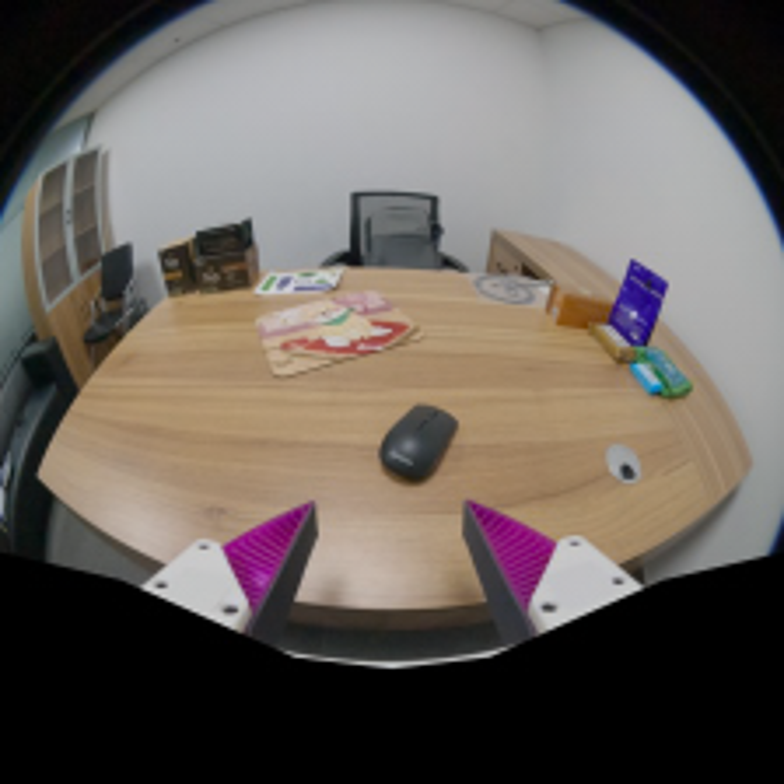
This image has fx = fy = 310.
Does a 2.8 cm opening suffice to grasp the dark computer mouse across its width?
No.
